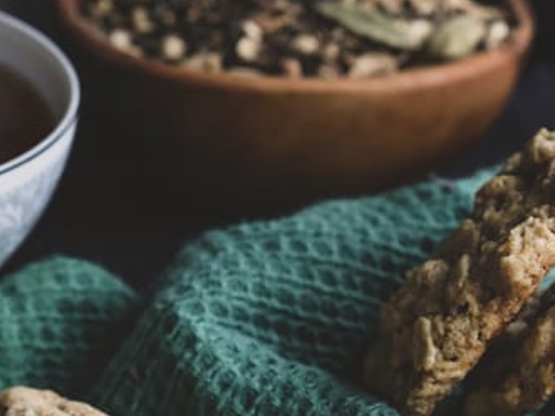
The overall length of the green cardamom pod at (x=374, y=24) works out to 2.6 centimetres.
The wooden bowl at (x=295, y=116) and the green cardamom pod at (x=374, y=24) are 3.4 centimetres apart.
